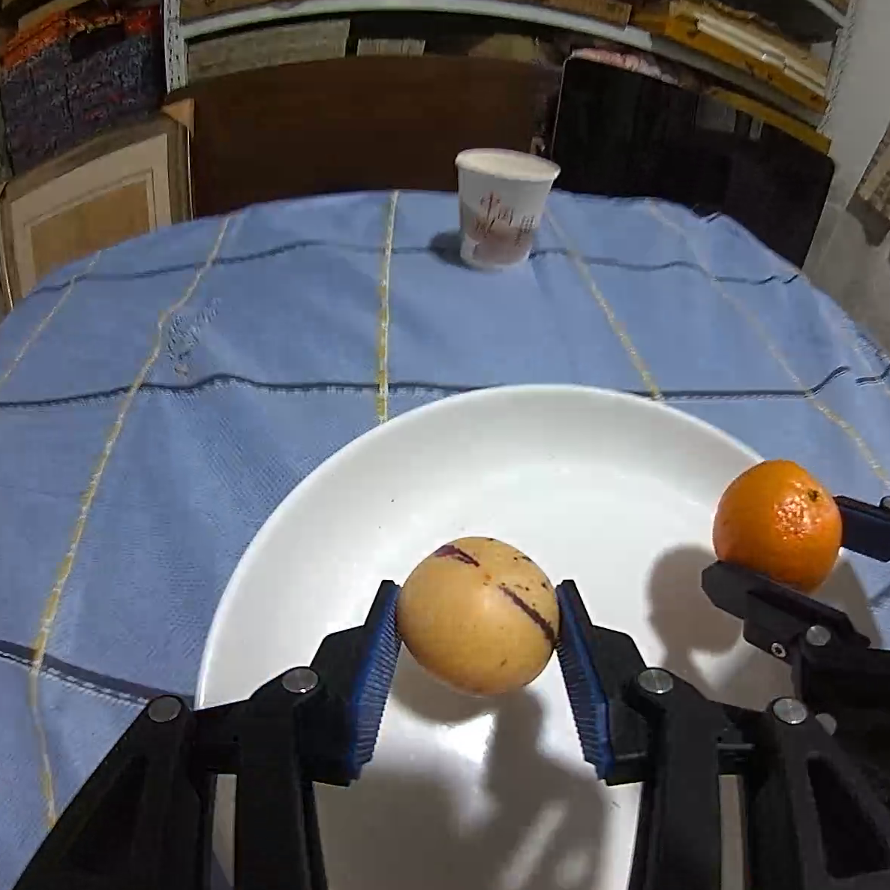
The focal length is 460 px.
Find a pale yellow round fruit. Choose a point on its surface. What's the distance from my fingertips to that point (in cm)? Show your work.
Where the fingertips would meet: pixel (475, 601), depth ≈ 13.1 cm
Pale yellow round fruit: pixel (476, 614), depth ≈ 9.9 cm
Forward = object depth - fingertip depth = 9.9 - 13.1 = -3.2 cm
Right of the fingertips ≈ 0.0 cm
Down from the fingertips ≈ -0.6 cm
Straight-line distance = √(forward² + right² + down²) = √((-3.2)² + 0.0² + (-0.6)²) = 3.3 cm
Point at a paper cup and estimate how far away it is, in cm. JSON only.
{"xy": [501, 187], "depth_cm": 26.1}
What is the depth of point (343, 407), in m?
0.22
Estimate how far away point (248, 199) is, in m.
0.86
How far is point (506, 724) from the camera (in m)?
0.14
